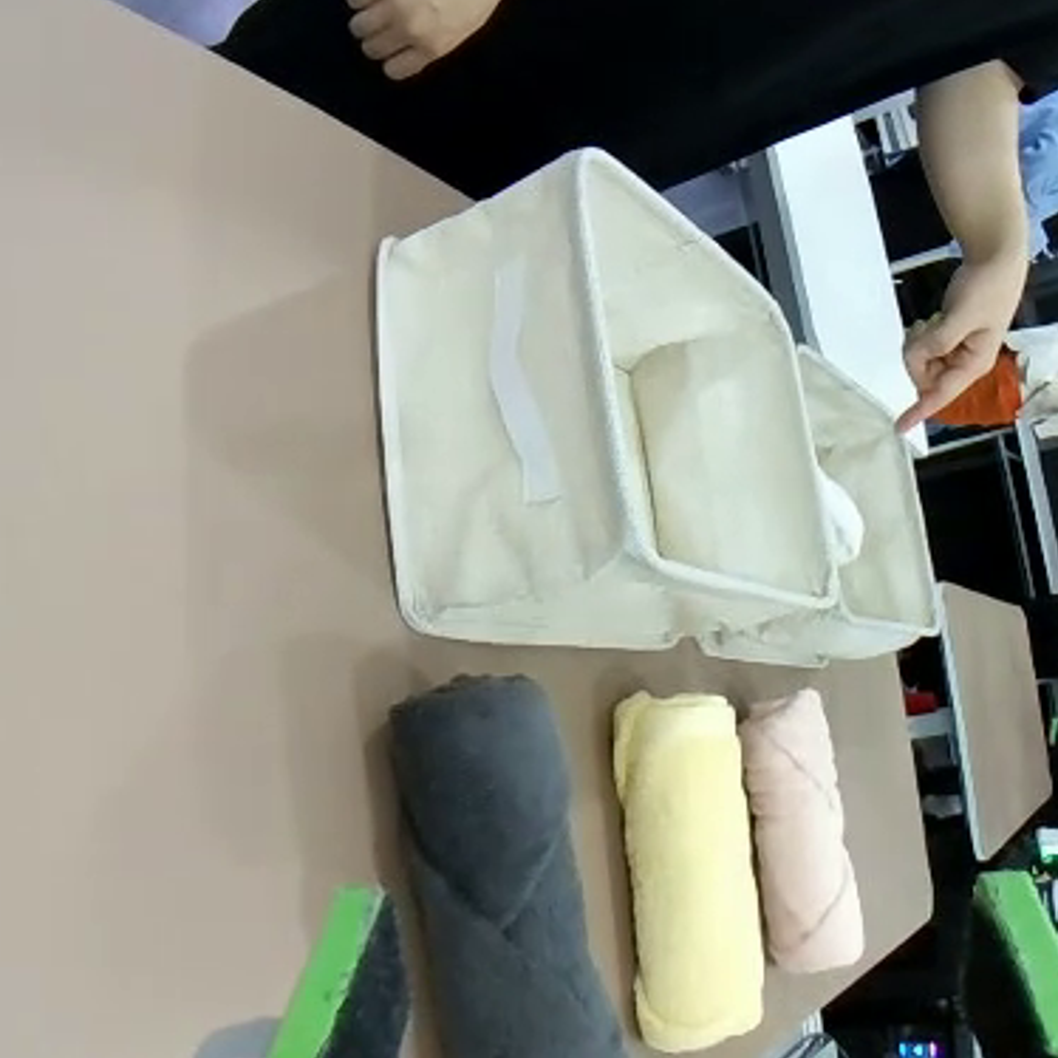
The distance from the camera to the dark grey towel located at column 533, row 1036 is 0.409 m.
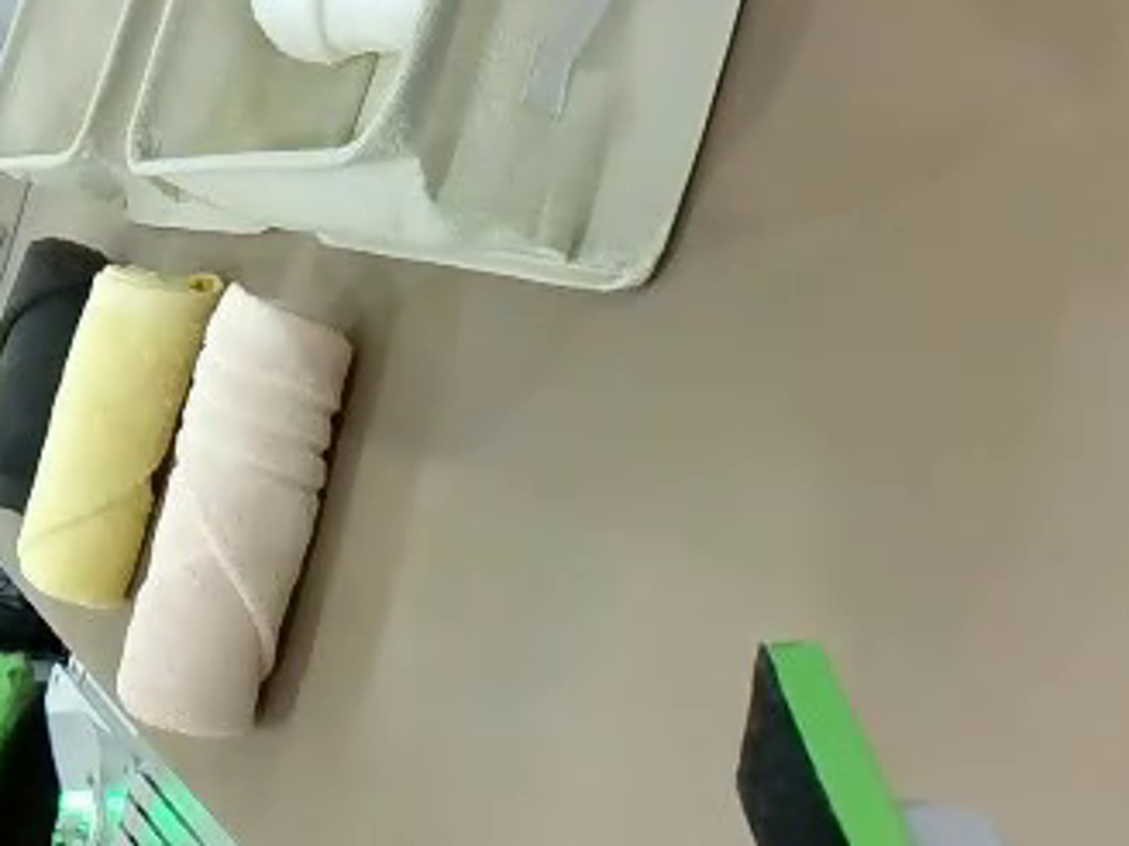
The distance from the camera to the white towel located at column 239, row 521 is 0.580 m.
